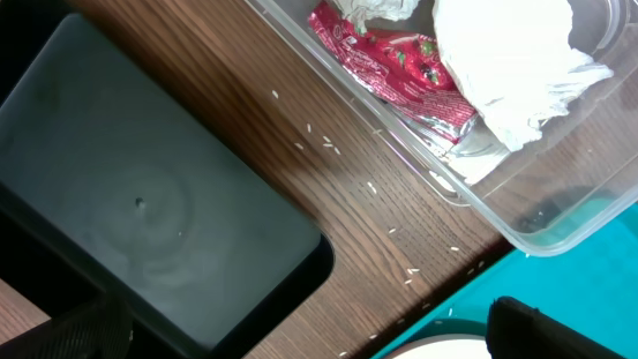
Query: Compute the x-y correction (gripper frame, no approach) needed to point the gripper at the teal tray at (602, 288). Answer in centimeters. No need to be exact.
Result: To line the gripper up with the teal tray at (602, 288) in its own frame, it should move 23 cm to the right and 13 cm down.
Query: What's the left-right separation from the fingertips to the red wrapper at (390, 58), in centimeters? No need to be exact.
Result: The arm's lateral step to align the jaws with the red wrapper at (390, 58) is 5 cm to the right.
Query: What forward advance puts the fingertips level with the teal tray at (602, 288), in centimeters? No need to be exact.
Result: Along the gripper's pointing direction, the teal tray at (602, 288) lies ahead of the fingertips by 15 cm.
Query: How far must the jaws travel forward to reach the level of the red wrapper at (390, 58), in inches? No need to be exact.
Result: Along the gripper's pointing direction, the red wrapper at (390, 58) lies ahead of the fingertips by 7 in.
